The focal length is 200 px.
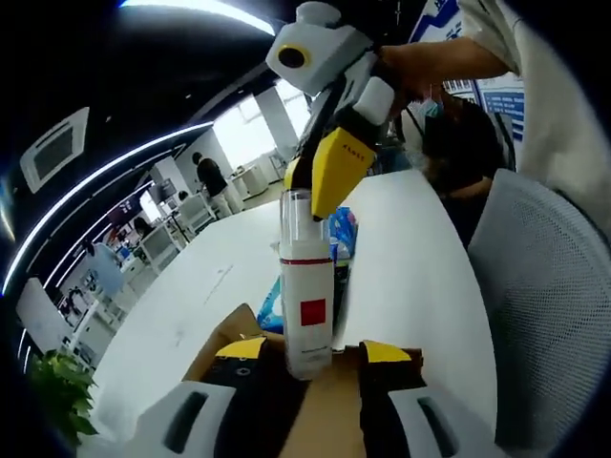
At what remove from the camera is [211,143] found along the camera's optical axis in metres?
4.361

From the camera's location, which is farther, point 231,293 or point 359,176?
point 231,293

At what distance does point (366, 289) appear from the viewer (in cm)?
30.7

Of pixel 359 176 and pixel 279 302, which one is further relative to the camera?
pixel 279 302

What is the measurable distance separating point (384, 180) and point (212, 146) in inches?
213.28

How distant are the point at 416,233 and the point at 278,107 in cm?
461.7

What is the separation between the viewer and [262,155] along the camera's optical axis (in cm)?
432.2

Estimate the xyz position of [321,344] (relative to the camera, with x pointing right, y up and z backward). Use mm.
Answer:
(4, -57, -110)

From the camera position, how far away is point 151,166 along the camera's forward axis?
395.9 cm

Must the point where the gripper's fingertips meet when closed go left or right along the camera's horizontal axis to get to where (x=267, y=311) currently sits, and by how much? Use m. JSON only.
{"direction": "left", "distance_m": 0.071}

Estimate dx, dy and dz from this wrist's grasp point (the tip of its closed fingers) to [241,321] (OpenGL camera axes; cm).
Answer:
(-8.6, -3.7, -9.7)

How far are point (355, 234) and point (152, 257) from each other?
7.997ft

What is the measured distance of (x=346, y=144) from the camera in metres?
0.093

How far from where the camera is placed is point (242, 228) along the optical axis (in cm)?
78.5

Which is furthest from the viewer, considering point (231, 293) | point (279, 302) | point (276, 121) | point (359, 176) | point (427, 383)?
point (276, 121)

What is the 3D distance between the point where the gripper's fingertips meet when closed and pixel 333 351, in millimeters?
57

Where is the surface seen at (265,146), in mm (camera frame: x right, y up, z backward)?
(-1166, 2442, -4262)

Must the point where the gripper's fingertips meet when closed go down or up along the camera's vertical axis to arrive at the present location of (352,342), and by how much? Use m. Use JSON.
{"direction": "down", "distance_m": 0.072}

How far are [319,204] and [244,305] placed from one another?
0.154 m

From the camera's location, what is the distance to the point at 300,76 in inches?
4.84

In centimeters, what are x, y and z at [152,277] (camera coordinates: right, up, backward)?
(-219.9, -38.2, -205.3)

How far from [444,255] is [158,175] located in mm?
6430

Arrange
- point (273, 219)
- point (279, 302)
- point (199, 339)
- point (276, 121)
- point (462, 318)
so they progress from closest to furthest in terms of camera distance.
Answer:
point (462, 318), point (279, 302), point (199, 339), point (273, 219), point (276, 121)

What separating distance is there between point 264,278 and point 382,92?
0.411 m

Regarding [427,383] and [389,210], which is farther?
[389,210]

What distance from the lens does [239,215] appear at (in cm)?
98.8

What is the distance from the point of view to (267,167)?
14.562ft
